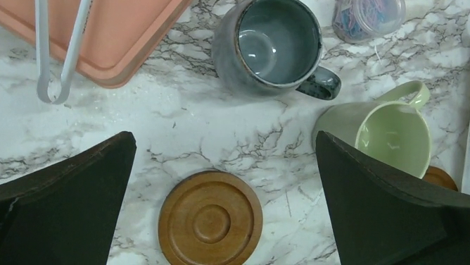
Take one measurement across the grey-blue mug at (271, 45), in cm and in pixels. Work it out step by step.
Real span ≈ 9.8 cm
Endpoints: (212, 43), (321, 47)
Apparent span = √((321 - 212)² + (47 - 43)²) = 109 px
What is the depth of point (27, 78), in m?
0.281
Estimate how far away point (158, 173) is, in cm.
31.0
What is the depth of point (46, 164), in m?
0.283
